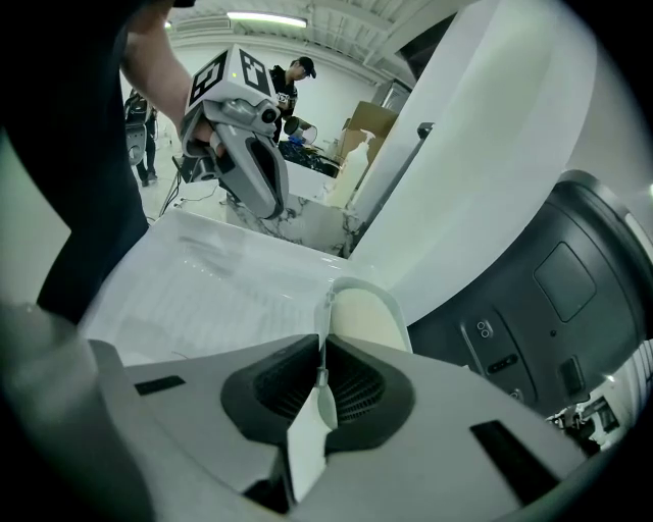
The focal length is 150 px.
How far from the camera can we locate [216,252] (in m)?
0.24

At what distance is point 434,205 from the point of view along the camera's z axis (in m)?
0.24

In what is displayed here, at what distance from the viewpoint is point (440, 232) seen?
0.22 m

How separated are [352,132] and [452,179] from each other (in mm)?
1154

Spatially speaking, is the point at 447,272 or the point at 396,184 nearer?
the point at 447,272

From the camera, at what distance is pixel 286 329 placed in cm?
24.0

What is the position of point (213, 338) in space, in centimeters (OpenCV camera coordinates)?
(-16.2, 11.5, 17.7)

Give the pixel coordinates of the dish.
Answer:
(364, 313)

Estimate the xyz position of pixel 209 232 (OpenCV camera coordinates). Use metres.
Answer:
(-0.220, -0.049, 0.248)

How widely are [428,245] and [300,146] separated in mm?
1293

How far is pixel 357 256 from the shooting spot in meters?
0.48

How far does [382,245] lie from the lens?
1.214ft

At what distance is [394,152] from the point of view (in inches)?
34.87

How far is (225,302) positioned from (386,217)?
398 mm

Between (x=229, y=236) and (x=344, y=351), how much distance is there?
11.10 inches

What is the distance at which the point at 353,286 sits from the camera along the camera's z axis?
14.3cm

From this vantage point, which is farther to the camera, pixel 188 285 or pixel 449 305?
pixel 449 305

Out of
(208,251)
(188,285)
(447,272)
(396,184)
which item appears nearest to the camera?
(188,285)
